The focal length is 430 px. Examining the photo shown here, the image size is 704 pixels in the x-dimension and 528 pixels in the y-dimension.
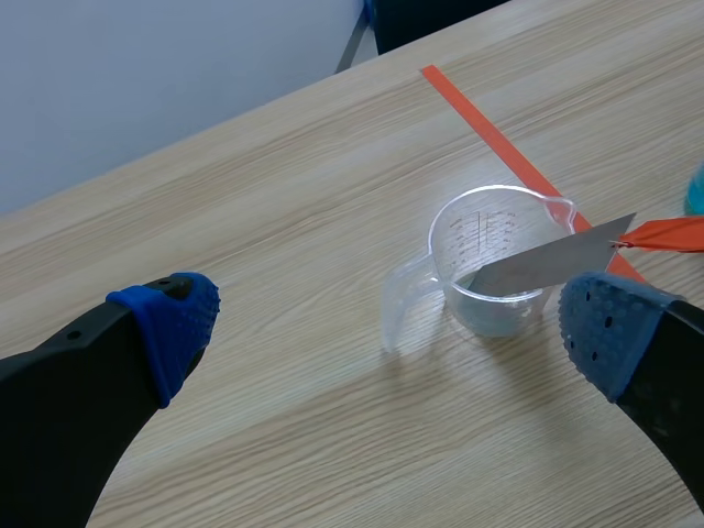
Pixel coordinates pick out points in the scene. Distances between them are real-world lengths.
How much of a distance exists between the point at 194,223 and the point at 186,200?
41mm

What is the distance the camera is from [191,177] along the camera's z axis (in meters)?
0.514

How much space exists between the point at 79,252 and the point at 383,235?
13.58 inches

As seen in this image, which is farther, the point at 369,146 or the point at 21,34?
the point at 21,34

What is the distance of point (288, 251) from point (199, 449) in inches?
7.52

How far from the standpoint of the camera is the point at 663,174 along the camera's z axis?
0.383 metres

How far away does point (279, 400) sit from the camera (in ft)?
1.131

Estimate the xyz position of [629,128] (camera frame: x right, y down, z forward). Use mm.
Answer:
(269, -142, 420)

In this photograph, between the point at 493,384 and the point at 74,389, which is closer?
the point at 74,389

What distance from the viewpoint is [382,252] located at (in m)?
0.402

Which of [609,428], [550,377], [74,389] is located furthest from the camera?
[550,377]

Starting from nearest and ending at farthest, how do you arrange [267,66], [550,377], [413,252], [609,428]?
1. [609,428]
2. [550,377]
3. [413,252]
4. [267,66]

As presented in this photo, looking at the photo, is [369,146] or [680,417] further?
[369,146]

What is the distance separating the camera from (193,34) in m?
0.877

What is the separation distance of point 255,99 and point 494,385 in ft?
3.252

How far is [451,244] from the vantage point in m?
0.334

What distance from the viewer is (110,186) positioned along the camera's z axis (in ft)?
1.758

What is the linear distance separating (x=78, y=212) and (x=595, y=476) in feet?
1.923

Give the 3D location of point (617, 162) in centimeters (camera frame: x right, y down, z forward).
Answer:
(24.5, -10.4, 40.1)

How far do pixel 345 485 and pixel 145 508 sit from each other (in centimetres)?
15.3

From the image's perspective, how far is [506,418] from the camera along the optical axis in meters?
0.302

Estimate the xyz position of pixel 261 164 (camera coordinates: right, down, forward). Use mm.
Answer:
(-110, -126, 503)

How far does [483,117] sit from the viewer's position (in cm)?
46.9
